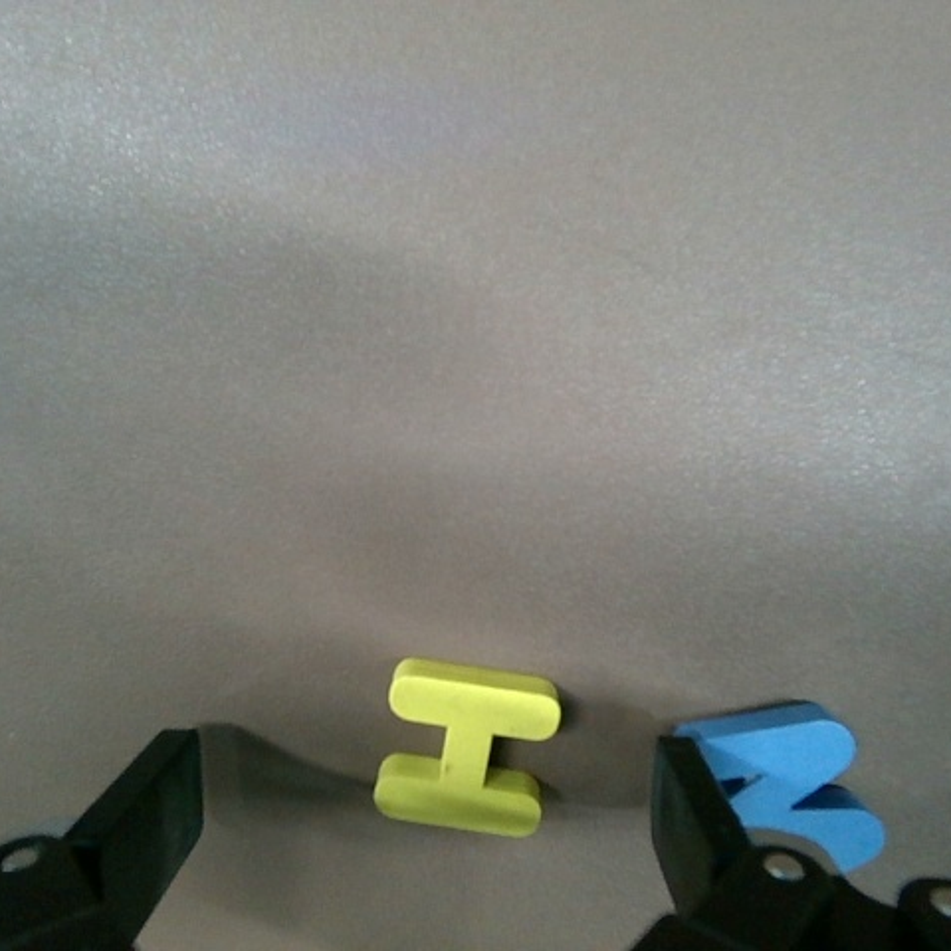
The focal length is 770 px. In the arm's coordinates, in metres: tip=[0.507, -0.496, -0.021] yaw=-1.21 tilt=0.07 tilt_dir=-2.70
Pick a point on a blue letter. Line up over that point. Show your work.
Blue letter: pixel (795, 777)
Going straight down, the gripper lands at: (427, 774)
Offset right in the image ≈ 0.071 m
Offset up in the image ≈ 0.007 m
Image right, in the arm's axes = (cos(yaw), sin(yaw)) = (cos(-1.21), sin(-1.21)) = (0.353, -0.936)
Image up, in the arm's axes = (-sin(yaw), cos(yaw)) = (0.936, 0.353)
Move = offset right × image right + offset up × image up = 0.071 × (0.353, -0.936) + 0.007 × (0.936, 0.353) = (0.032, -0.064) m
Goal = tip + move = (0.507, -0.496) + (0.032, -0.064) = (0.539, -0.560) m
Distance to move = √(0.032² + (-0.064)²) = 0.072 m
Already lined up (within 0.02 m)? 0.072 ≥ 0.02, so no
